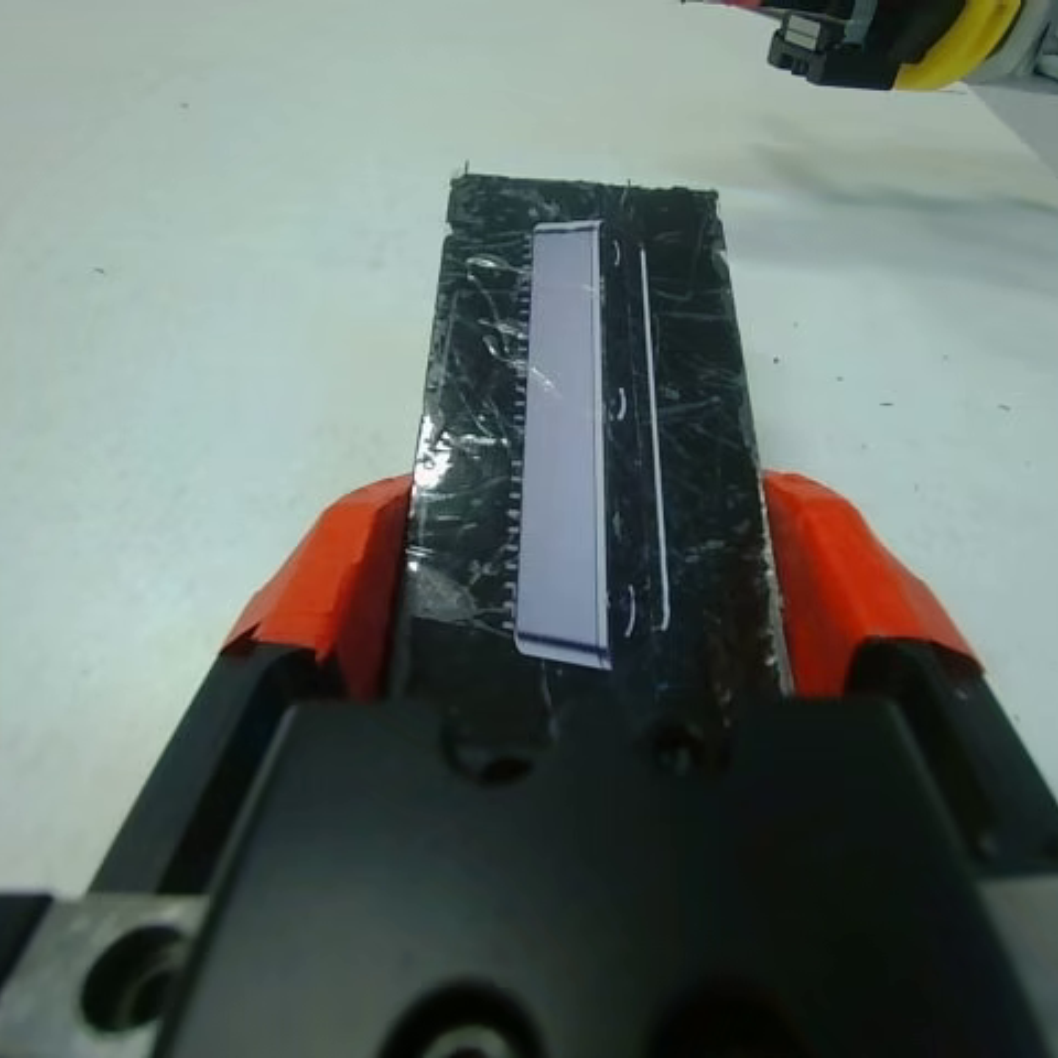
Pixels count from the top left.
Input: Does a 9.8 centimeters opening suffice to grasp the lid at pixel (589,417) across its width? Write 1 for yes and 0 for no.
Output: 1
